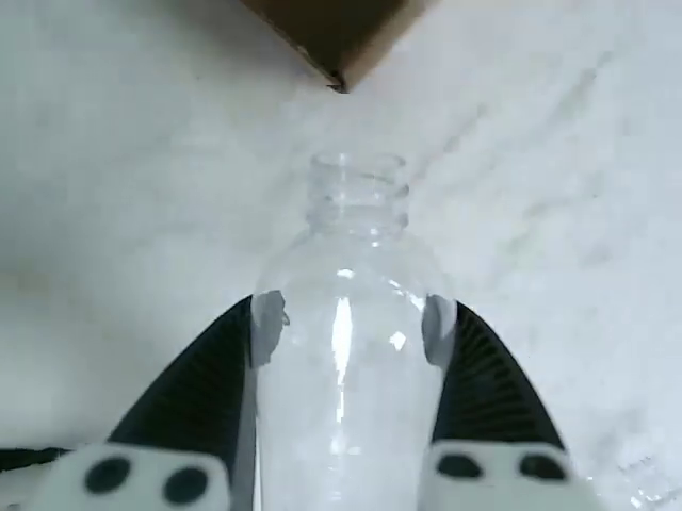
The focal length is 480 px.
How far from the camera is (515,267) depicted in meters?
0.196

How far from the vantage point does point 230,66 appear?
0.530 ft

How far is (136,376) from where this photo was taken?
0.196m

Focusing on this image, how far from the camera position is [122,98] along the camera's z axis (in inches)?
6.46

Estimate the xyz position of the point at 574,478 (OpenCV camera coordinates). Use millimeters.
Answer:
(35, 35, 75)

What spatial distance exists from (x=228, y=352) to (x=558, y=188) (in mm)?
143

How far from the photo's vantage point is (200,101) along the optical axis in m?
0.165

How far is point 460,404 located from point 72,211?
5.92 inches

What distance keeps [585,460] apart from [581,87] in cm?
16.8

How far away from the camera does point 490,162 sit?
18.1cm

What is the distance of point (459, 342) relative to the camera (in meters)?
0.115

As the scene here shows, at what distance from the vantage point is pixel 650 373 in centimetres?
21.5

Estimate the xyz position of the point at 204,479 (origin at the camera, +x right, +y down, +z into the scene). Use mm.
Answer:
(-22, 34, 74)

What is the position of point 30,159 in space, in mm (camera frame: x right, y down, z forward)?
(-110, -33, 165)

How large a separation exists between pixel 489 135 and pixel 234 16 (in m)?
0.098

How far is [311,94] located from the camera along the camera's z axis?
16.7 centimetres

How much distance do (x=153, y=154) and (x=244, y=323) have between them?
85mm

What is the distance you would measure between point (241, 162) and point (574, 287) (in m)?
0.143
